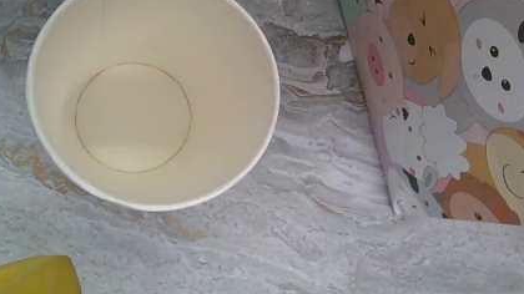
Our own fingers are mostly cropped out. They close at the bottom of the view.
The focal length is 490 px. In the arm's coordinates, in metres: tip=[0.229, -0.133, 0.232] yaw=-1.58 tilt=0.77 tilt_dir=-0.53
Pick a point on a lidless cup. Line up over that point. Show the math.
Lidless cup: at (151, 90)
Spot straight below the gripper: (156, 223)
Gap right in the picture ≈ -0.011 m
Gap up in the picture ≈ 0.075 m
Picture right, in the arm's axes = (cos(yaw), sin(yaw)) = (cos(-1.58), sin(-1.58)) = (-0.009, -1.000)
Picture up, in the arm's axes = (-sin(yaw), cos(yaw)) = (1.000, -0.009)
Move = gap right × picture right + gap up × picture up = -0.011 × (-0.009, -1.000) + 0.075 × (1.000, -0.009) = (0.075, 0.010) m
New position = tip + move = (0.229, -0.133) + (0.075, 0.010) = (0.304, -0.123) m
Distance to move = √(0.075² + 0.010²) = 0.076 m
Lined up to begin with (within 0.02 m)? 0.076 ≥ 0.02, so no
